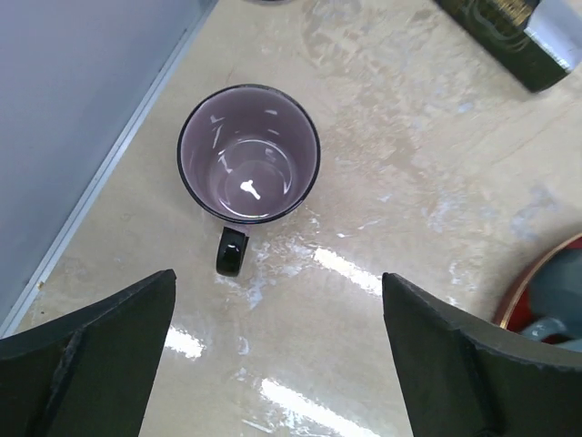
the mug near (249, 149) lateral offset from jaws = Left: 3 centimeters
the mug near (249, 149) offset from the fingertips along pointing direction = 17 centimeters
